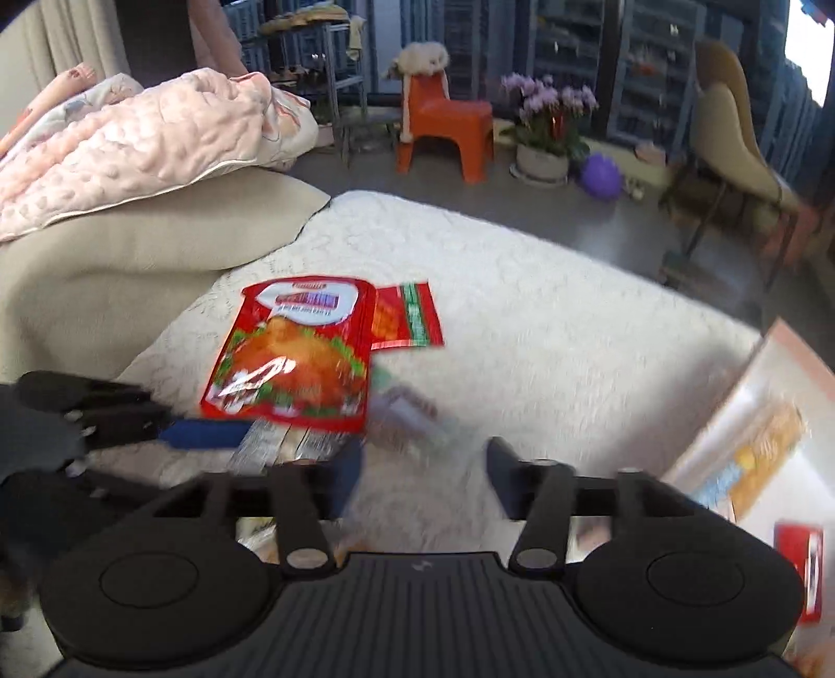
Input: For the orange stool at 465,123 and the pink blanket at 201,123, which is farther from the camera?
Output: the orange stool
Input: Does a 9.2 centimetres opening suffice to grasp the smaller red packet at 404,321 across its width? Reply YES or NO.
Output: YES
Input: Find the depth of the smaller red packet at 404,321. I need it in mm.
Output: 260 millimetres
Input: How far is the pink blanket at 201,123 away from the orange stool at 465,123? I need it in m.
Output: 1.497 metres
